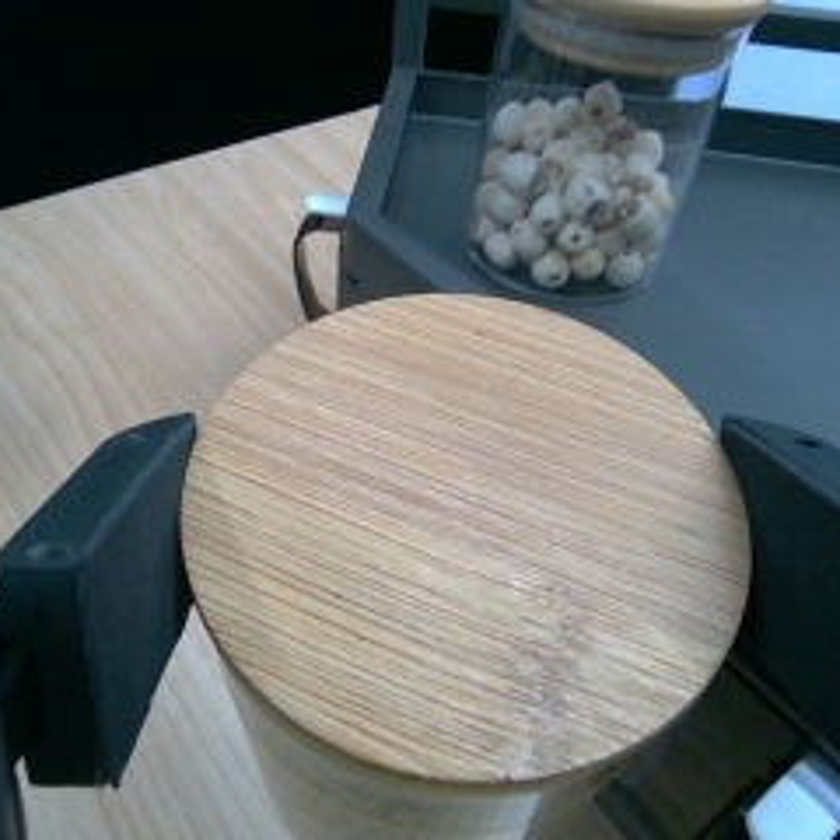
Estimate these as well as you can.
Which horizontal direction in the frame leads the round bamboo lid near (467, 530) to the jar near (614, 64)? Answer: right
To put the round bamboo lid at the jar, which way in the frame must it move? Answer with up or down. Answer: up
To get the jar over to the round bamboo lid, would it have to move closer to the camera or farther from the camera? Answer: closer
Is the round bamboo lid broader than 3 cm? Answer: yep
